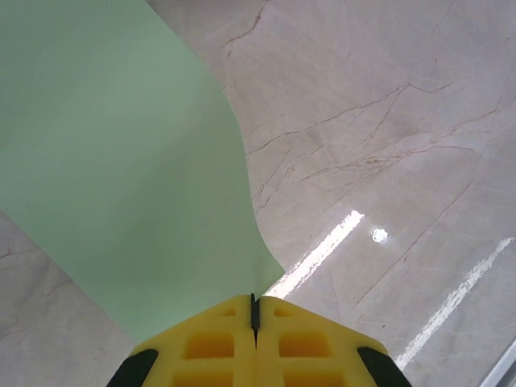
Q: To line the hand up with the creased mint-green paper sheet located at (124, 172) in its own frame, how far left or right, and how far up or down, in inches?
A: 2.2 inches left, 0.8 inches up
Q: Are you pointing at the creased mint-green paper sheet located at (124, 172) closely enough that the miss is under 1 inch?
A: nope
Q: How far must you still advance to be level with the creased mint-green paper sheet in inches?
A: about 2.4 inches
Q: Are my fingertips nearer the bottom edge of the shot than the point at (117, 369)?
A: nope
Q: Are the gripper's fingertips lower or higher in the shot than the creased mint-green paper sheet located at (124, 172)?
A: lower
